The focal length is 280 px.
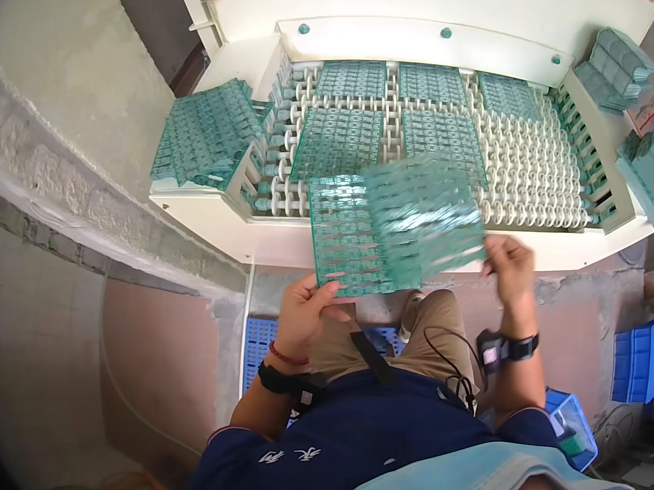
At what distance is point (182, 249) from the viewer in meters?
0.855

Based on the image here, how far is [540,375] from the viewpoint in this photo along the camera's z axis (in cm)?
30.2

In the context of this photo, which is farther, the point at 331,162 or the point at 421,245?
the point at 331,162

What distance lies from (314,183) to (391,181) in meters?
0.108

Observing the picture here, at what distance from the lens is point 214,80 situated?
45.7 cm

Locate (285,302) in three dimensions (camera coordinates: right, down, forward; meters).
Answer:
(-0.055, 0.076, 0.366)

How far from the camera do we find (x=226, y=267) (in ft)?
3.841

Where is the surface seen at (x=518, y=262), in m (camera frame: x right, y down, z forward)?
(0.247, 0.028, 0.303)

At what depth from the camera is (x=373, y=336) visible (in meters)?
1.231

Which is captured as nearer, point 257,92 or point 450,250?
point 450,250

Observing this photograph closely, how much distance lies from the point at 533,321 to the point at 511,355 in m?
0.058

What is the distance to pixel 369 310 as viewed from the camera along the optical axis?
50.44 inches

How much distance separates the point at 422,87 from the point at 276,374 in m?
0.597

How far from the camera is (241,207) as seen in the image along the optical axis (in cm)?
43.0

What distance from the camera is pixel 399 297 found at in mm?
1270

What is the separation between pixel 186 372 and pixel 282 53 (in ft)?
4.867

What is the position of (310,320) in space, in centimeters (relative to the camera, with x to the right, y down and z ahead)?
(-2.2, 9.8, 35.8)

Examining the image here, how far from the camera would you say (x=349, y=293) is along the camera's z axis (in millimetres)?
381

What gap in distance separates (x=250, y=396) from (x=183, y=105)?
0.495 meters

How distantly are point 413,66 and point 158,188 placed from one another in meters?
0.585
